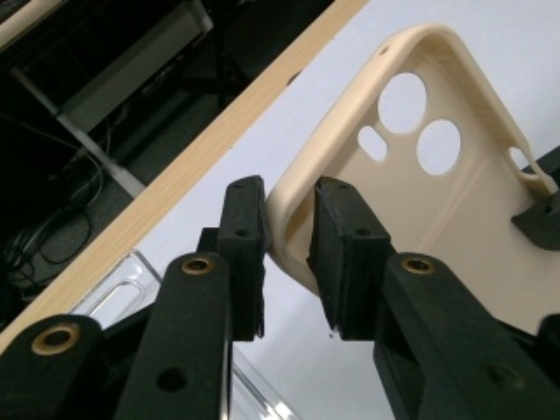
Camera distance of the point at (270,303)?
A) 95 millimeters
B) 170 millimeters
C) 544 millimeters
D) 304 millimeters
D
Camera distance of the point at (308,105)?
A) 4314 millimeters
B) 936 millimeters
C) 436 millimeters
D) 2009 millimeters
C
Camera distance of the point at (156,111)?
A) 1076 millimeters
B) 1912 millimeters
B
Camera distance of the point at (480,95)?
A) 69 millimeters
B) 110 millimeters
B
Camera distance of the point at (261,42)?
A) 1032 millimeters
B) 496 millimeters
A
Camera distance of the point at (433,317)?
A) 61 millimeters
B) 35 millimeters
A
